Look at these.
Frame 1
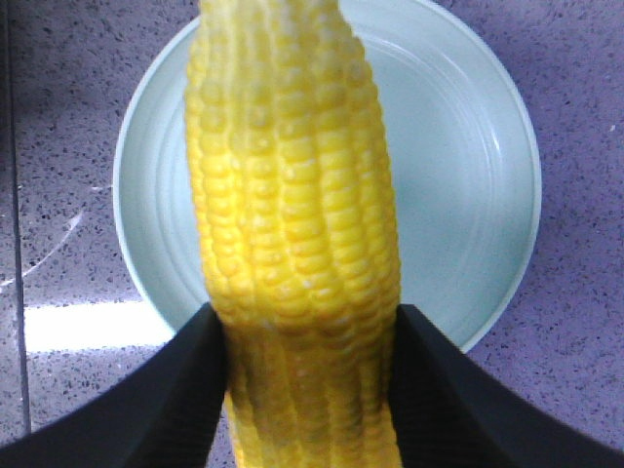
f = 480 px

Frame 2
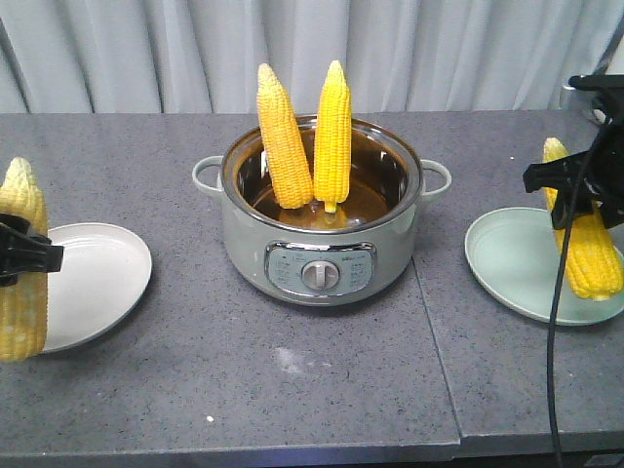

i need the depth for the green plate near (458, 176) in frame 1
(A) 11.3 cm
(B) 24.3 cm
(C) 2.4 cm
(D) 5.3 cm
(B)
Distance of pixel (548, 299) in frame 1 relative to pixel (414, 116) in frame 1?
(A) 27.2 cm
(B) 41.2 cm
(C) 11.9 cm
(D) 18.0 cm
(C)
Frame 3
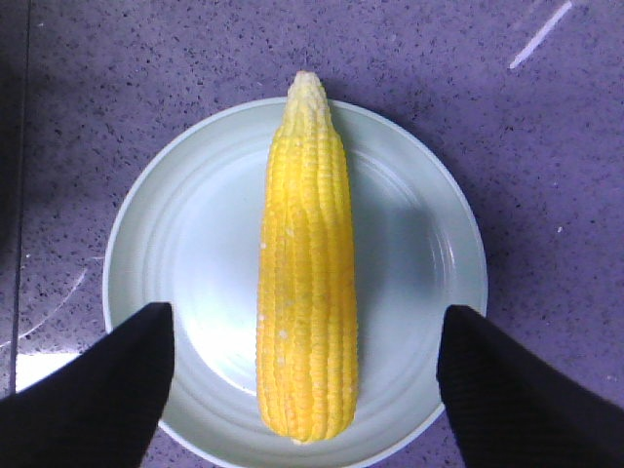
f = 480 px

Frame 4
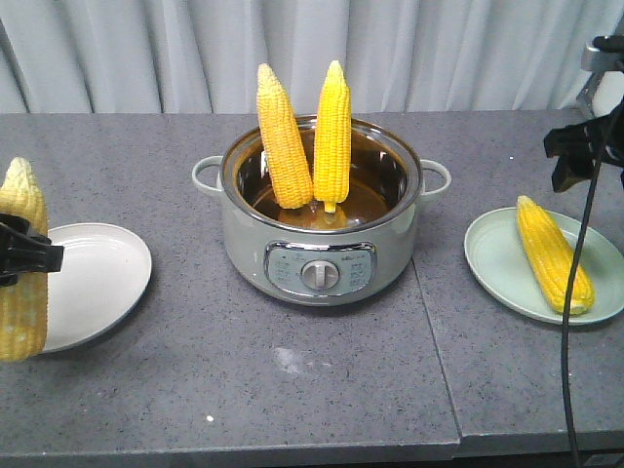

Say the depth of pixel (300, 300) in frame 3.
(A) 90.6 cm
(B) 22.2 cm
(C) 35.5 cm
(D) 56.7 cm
(B)
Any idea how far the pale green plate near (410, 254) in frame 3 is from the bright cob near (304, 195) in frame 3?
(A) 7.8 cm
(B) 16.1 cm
(A)
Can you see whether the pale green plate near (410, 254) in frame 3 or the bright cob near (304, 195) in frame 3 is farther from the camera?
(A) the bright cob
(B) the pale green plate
(B)
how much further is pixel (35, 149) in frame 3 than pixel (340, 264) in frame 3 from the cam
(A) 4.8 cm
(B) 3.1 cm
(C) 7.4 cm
(A)
